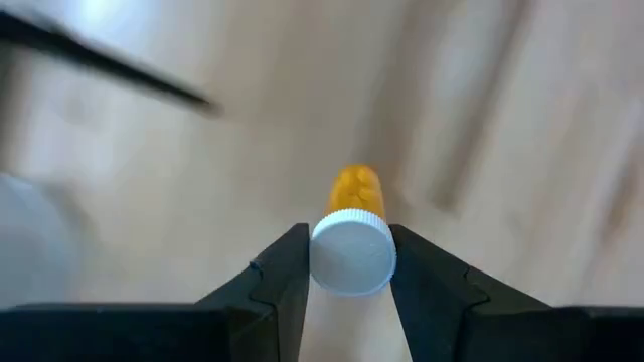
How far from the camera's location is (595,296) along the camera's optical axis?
23.0cm

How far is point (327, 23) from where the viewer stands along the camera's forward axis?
25.8 cm

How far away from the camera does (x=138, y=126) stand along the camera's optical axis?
0.955ft

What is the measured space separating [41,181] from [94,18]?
0.161 meters

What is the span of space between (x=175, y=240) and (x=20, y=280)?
16.9 cm

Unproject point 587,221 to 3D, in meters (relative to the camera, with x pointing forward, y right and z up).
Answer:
(0.230, 0.187, -0.027)

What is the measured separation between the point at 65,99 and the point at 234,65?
17.1 centimetres

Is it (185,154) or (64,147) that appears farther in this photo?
(64,147)

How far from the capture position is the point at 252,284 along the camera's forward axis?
0.214 ft

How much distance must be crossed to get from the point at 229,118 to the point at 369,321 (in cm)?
20.3

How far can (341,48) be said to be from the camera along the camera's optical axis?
10.10 inches

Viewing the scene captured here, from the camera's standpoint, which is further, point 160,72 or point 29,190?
point 29,190

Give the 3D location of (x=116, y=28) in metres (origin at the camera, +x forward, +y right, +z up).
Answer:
(0.290, -0.187, 0.140)

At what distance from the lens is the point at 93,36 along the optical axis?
0.290 m

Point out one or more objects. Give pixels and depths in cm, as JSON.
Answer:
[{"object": "white cap", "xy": [351, 250], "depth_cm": 9.3}]

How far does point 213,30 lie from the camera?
275 mm

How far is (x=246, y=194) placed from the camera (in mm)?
275

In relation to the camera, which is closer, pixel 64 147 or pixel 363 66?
pixel 363 66
